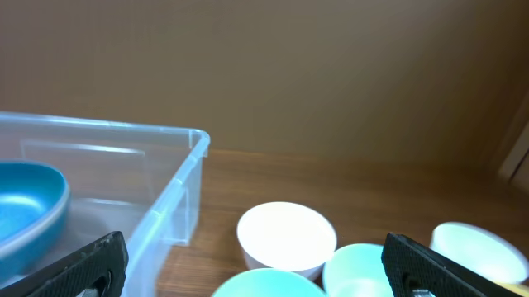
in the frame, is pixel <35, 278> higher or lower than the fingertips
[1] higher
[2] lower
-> 2
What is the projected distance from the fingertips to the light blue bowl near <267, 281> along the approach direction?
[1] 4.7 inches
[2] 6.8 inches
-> 1
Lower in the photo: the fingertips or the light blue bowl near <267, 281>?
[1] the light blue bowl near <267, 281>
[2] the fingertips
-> 1
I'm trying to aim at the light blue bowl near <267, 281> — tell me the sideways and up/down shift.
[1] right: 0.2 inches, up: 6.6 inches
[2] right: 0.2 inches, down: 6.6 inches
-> 2
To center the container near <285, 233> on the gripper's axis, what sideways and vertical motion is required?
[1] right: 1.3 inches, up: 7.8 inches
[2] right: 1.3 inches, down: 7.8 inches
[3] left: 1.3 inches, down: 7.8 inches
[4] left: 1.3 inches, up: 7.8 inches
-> 2
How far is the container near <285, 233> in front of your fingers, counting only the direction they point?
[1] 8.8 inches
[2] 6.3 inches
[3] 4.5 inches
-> 1
